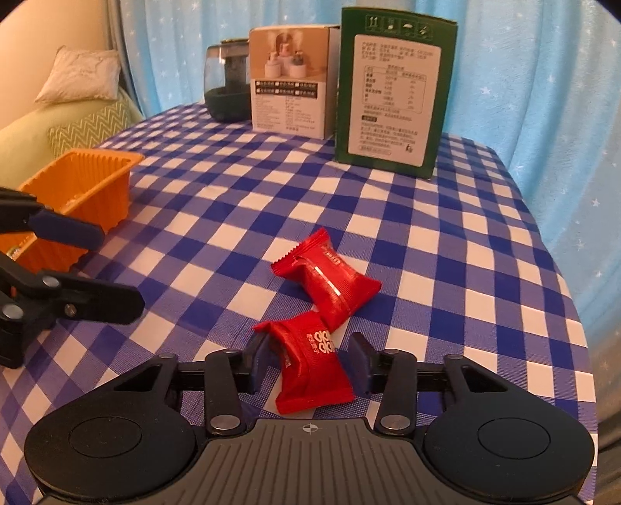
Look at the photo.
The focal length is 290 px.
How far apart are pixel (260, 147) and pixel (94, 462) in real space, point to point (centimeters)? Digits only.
41.1

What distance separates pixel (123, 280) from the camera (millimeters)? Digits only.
213

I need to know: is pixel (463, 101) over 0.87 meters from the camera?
No.

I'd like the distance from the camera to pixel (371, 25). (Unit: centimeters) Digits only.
22.0

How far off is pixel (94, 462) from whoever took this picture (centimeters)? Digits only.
3.5

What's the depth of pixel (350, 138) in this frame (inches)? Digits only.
12.8

